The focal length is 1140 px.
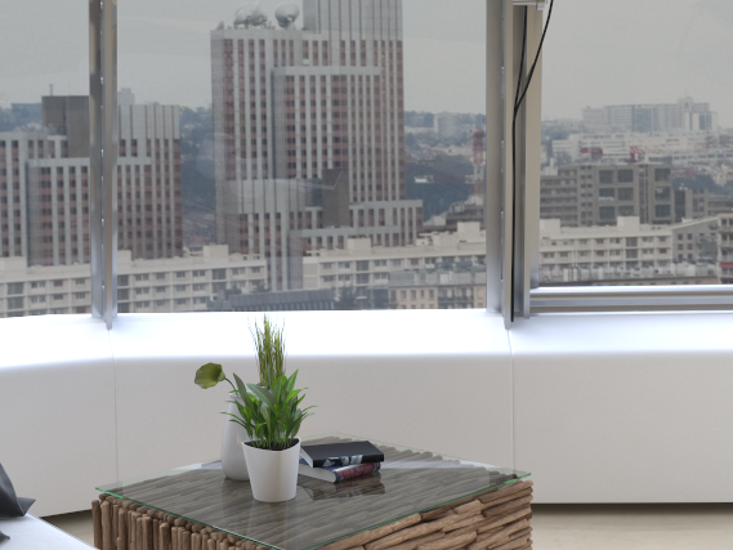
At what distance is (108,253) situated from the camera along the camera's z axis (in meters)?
4.58

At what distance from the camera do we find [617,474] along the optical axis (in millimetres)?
4404

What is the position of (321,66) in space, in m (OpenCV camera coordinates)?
(-0.18, -0.84, 4.54)

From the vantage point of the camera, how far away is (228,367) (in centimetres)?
445

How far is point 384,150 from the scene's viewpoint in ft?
15.3

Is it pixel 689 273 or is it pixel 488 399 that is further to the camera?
pixel 689 273

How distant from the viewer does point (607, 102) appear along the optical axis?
455 cm

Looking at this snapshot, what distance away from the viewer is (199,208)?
4788 millimetres

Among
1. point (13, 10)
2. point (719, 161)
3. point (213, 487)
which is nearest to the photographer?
point (213, 487)

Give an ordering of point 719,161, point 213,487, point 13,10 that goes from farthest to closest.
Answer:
1. point 719,161
2. point 13,10
3. point 213,487

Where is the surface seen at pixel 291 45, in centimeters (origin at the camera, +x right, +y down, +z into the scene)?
(-30, -92, 452)

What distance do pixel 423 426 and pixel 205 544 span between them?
155cm

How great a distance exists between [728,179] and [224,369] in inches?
85.3

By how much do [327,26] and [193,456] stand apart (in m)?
1.77

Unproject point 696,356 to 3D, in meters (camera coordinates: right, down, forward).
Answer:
(1.25, 0.31, 4.35)

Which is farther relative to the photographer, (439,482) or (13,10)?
(13,10)

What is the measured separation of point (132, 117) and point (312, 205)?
824mm

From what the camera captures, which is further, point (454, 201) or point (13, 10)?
point (454, 201)

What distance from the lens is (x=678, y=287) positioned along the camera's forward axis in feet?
15.3

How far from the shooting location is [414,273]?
485 cm

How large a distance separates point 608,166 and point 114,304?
7.13ft

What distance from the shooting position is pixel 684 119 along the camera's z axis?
180 inches

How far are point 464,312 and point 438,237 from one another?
13.5 inches
